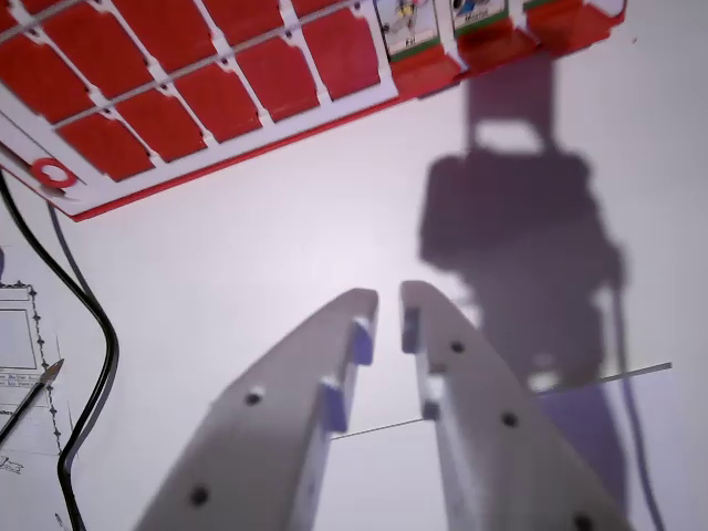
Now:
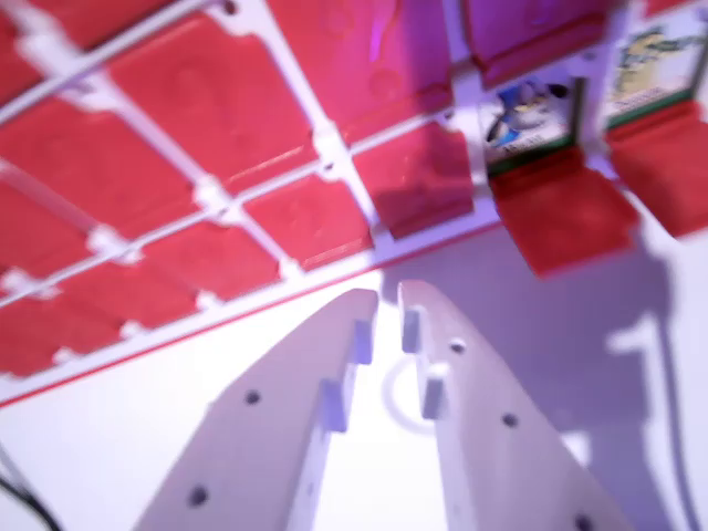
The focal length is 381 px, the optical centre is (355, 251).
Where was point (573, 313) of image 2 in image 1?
[509, 154]
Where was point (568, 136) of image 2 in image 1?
[504, 11]
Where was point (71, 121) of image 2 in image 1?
out of view
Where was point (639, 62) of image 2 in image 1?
out of view
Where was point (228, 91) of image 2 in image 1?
out of view
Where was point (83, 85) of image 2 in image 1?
out of view
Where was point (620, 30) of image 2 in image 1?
out of view
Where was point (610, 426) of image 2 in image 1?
[531, 240]
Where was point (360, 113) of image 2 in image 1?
out of view
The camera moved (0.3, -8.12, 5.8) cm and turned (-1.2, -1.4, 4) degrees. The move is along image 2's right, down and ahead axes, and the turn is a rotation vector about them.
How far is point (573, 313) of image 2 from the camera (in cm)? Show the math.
In image 1: (509, 154)
Lens distortion: small
Without the rotation = (509, 154) rotated by (1.2, 1.4, -4) degrees = (513, 133)
Parallax in y = 133 - 313 = -180 px
Pixels from centre = 133 - 251 = -118 px
Depth = (focal length · move down - pixels from centre · move ahead) / parallax = (381 · (-8.12) - (-118) · 5.8) / (-180) = (-3093.72 - (-684.4)) / (-180) = -2409.32 / (-180) = 13.4 cm
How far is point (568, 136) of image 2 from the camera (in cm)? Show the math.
In image 1: (504, 11)
Lens distortion: small
Without the rotation = (504, 11) rotated by (1.2, 1.4, -4) degrees = (499, -13)
Parallax in y = -13 - 136 = -149 px
Pixels from centre = -13 - 251 = -264 px
Depth = (focal length · move down - pixels from centre · move ahead) / parallax = (381 · (-8.12) - (-264) · 5.8) / (-149) = (-3093.72 - (-1531.2)) / (-149) = -1562.52 / (-149) = 10.5 cm
